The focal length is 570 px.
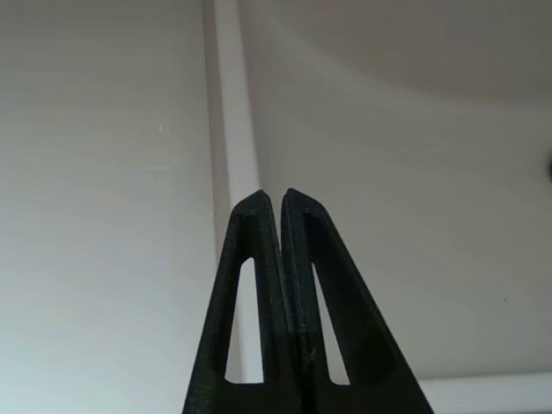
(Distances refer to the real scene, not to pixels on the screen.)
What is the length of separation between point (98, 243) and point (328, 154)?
197 millimetres

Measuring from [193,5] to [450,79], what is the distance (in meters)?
0.225

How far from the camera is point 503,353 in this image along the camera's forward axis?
365 mm

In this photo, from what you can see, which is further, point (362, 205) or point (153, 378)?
point (362, 205)

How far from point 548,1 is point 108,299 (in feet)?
1.343

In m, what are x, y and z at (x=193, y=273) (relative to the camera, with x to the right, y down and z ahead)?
(-0.046, 0.036, 0.304)

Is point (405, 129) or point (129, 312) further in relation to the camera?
point (405, 129)

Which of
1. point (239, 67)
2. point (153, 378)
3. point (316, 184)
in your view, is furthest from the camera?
point (316, 184)

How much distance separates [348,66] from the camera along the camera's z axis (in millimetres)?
481

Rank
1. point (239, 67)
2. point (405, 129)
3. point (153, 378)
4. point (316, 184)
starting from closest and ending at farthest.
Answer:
point (153, 378), point (239, 67), point (316, 184), point (405, 129)

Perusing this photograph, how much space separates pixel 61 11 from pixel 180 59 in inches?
4.37

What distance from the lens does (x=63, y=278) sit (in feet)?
0.956

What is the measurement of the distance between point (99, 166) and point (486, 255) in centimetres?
27.3

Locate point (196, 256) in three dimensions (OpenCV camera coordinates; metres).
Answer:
(-0.045, 0.028, 0.313)

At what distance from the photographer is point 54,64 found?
1.323 feet

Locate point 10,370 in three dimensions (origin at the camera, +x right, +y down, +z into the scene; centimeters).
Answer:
(-12.6, 7.7, 25.5)

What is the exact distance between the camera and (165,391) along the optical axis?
0.851ft

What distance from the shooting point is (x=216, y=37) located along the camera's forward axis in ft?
1.175

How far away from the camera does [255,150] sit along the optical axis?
0.296 m

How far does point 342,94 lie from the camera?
0.479 metres

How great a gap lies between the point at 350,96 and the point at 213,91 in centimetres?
15.9

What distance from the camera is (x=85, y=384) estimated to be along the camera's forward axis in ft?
0.839

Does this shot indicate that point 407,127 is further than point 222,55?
Yes
